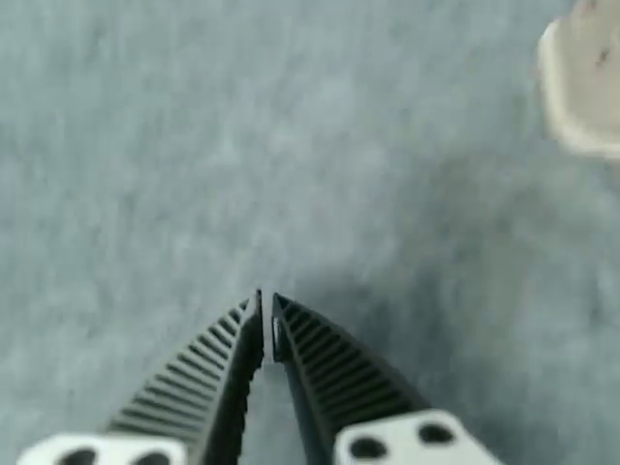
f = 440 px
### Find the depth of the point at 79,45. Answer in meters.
0.153

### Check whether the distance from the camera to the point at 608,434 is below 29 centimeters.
yep

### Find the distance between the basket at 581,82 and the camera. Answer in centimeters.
14.8

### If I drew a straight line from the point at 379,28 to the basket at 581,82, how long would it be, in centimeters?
7.1

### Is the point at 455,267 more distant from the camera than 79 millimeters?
yep

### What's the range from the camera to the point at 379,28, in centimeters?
15.7

